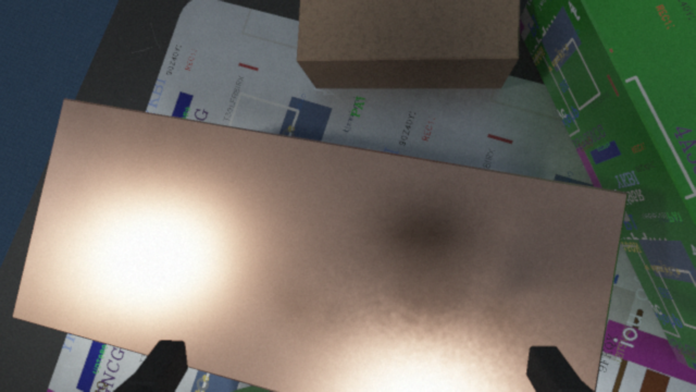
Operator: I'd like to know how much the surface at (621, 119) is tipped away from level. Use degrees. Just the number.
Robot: 90
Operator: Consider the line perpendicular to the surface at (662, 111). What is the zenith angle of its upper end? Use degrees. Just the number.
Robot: 0
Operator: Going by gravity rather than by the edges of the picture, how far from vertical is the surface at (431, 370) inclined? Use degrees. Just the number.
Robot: 90
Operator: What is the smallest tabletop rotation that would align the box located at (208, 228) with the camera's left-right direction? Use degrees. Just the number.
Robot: 11
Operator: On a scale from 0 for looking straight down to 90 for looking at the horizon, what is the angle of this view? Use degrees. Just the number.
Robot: 11
